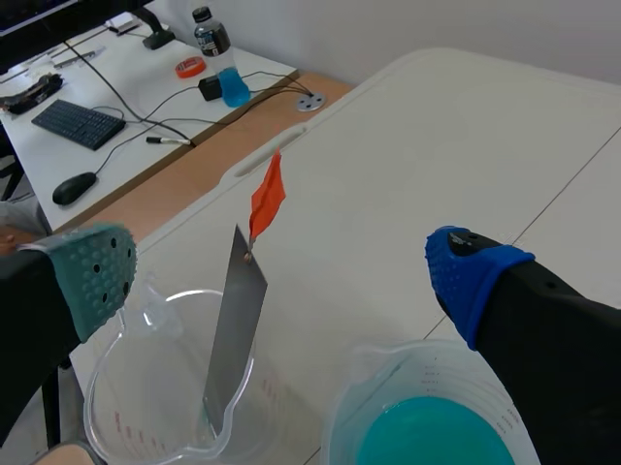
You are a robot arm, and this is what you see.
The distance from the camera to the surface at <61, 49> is 148.7 centimetres.
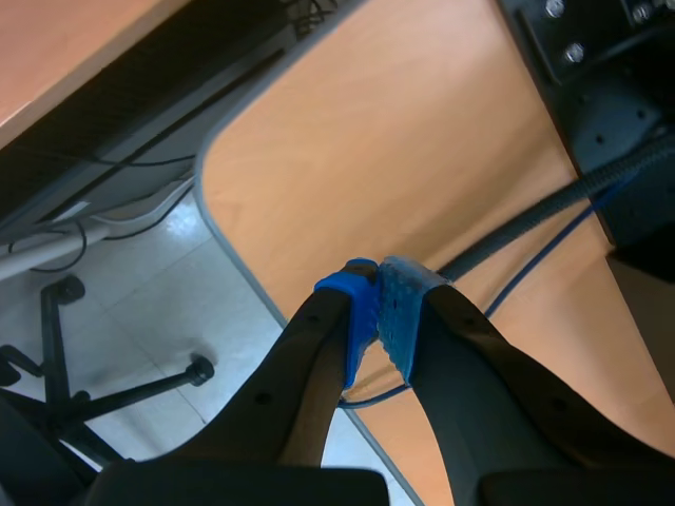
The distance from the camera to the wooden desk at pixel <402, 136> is 28.6 centimetres.
